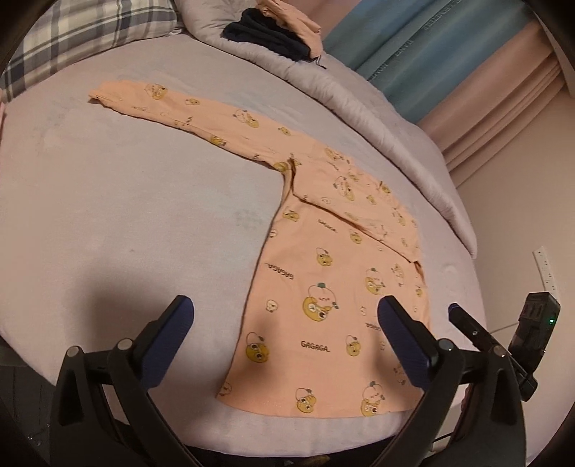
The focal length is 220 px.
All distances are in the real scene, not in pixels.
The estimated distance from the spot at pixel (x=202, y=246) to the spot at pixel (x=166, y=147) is 0.13 meters.
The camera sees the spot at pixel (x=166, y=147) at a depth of 0.21 meters.
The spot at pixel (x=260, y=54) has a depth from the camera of 0.46 meters.
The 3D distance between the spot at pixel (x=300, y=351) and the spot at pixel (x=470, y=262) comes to 0.98 meters.
